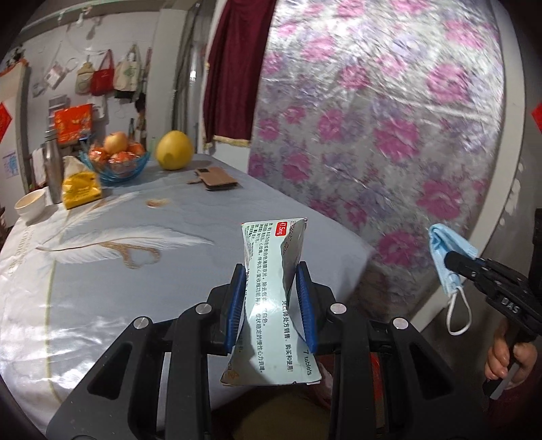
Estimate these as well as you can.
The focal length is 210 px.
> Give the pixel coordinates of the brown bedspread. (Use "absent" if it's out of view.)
absent
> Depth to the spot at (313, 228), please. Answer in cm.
40.7
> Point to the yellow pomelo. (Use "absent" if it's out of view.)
(174, 150)
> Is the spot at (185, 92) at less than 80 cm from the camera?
nope
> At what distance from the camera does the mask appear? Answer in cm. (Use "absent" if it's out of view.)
16.2
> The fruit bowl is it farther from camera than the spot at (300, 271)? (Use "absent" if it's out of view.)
yep
